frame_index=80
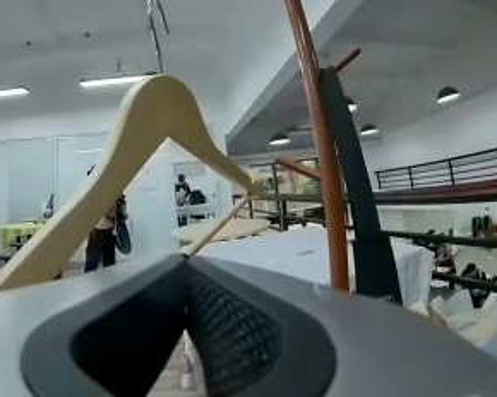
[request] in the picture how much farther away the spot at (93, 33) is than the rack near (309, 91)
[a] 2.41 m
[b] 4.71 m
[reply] a
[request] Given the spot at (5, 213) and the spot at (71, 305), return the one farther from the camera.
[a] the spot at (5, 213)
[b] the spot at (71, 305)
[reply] a
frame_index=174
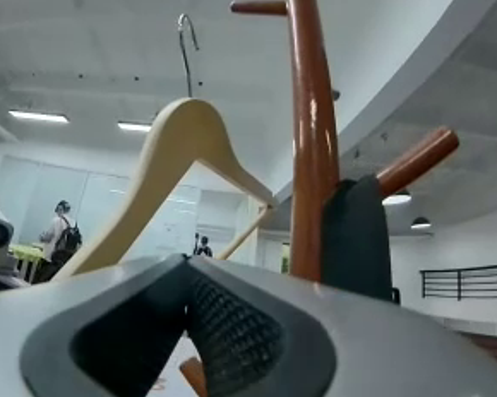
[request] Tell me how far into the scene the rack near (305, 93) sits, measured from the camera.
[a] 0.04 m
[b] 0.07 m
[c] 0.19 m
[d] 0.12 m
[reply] c
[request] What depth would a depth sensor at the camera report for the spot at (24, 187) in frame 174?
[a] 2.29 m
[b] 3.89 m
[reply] b
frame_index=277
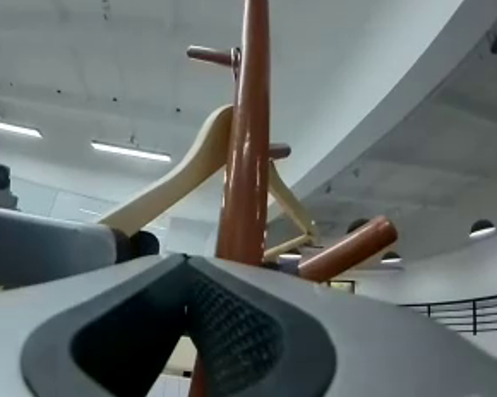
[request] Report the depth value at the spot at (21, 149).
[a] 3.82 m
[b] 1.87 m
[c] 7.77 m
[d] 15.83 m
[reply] a
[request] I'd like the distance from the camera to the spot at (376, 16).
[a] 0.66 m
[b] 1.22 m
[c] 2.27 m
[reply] b
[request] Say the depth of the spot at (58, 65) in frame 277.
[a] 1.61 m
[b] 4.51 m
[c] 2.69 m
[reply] c
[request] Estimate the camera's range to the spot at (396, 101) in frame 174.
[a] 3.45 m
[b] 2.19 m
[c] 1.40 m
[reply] c
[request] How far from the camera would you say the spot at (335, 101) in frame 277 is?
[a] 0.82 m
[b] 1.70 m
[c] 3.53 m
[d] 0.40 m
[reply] b
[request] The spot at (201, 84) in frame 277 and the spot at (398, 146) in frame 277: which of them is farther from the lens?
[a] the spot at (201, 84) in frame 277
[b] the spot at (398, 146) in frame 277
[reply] b
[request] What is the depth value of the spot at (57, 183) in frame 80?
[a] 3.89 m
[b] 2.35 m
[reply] a
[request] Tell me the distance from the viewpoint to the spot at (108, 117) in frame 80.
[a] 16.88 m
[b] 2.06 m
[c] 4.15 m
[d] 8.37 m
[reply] c
